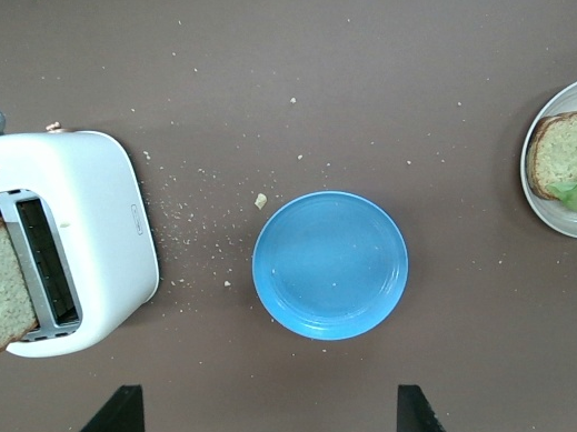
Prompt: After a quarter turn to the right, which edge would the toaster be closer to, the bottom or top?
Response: Top.

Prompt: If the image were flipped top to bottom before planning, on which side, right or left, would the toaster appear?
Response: Left.

